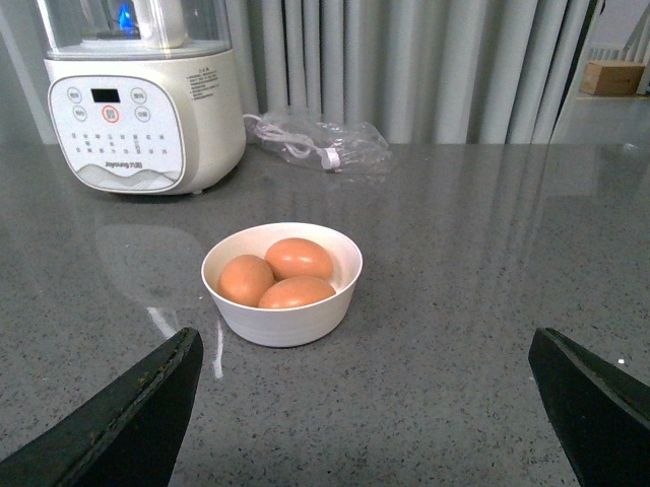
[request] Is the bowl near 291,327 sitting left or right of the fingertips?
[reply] left
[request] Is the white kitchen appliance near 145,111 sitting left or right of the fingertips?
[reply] left
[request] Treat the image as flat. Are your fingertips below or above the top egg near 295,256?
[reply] below
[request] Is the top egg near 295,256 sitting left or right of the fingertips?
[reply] left
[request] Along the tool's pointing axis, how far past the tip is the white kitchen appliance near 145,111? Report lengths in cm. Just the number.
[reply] 36.6
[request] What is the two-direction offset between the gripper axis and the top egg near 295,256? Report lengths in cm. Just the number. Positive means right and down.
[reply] [-3.3, 9.4]
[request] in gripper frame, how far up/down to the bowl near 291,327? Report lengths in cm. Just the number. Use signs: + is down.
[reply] 10.6
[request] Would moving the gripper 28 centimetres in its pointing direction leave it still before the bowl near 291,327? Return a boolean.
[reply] false
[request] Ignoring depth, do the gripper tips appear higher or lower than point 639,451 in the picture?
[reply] higher
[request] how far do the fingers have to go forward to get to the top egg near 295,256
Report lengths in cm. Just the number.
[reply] 19.5
